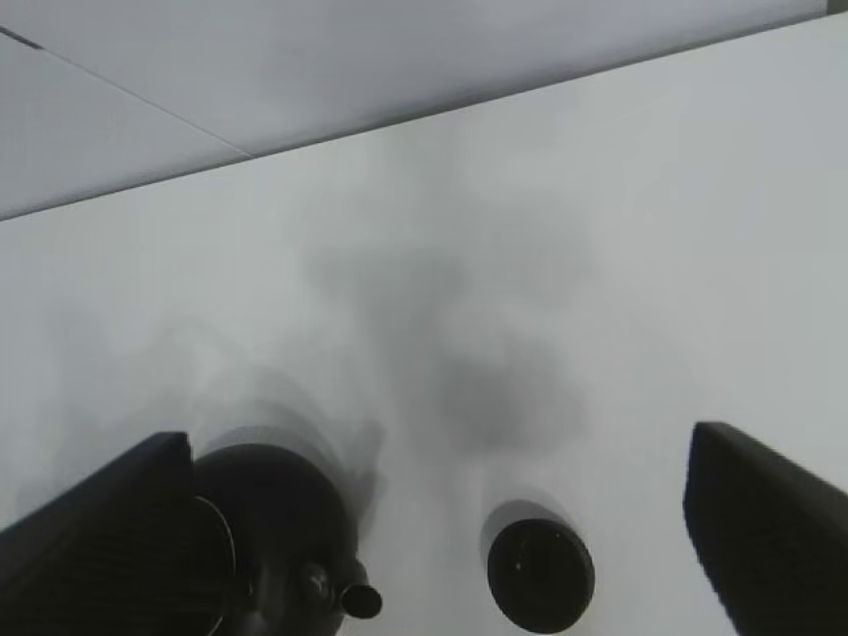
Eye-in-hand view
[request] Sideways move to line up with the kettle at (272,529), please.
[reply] 7.0 centimetres left
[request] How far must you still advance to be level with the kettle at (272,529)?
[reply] approximately 15.9 centimetres
